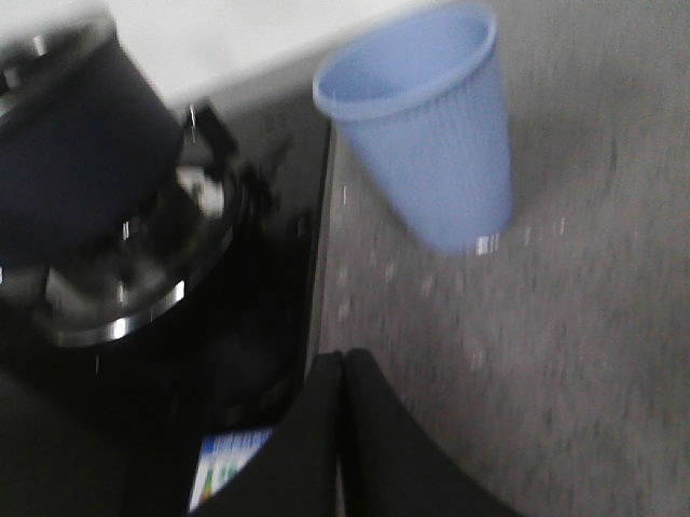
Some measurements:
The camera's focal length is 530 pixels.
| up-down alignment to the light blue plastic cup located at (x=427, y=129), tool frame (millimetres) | up: 41 |
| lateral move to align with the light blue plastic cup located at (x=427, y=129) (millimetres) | right: 32 |
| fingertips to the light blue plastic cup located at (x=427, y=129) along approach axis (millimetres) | 111 |
